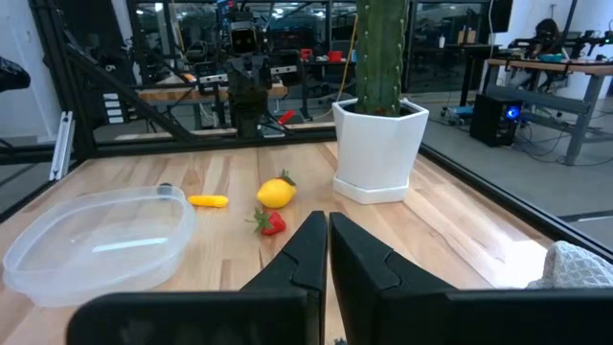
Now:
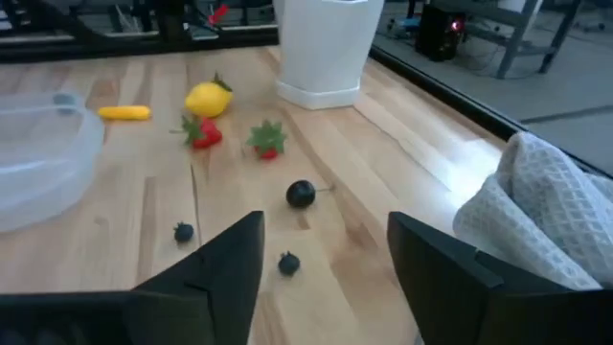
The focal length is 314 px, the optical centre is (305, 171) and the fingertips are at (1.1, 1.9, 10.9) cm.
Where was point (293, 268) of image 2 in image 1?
out of view
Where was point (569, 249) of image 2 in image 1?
out of view
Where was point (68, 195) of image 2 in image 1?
[165, 272]
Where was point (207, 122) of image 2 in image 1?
[275, 213]
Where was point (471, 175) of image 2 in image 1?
[520, 276]
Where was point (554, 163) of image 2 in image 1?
[593, 275]
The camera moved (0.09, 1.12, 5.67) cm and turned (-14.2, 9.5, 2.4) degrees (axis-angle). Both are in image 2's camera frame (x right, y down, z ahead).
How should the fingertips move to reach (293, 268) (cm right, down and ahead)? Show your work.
Same point in image 1: out of view, so can't triangulate
Depth by eye ≈ 21.8 cm
Right of the camera = (x − centre x) × depth / focal length = (293 − 305) × 21.8 / 314 = -0.8 cm
Down from the camera = (y − centre y) × depth / focal length = (268 − 171) × 21.8 / 314 = 6.7 cm
From the fingertips = (right, down, depth) − fingertips = (-0.8, 6.7, 21.8) − (1.1, 1.9, 10.9) = (-1.9, 4.8, 10.9) cm
Between the fingers? no
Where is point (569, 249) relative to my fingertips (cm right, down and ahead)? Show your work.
Same point in image 1: out of view, so can't triangulate
Depth by eye ≈ 18.5 cm
Right of the camera ≈ 15.8 cm
Down from the camera ≈ 4.7 cm
From the fingertips = (right, down, depth) − fingertips = (15.8, 4.7, 18.5) − (1.1, 1.9, 10.9) = (14.7, 2.8, 7.6) cm
Between the fingers? no
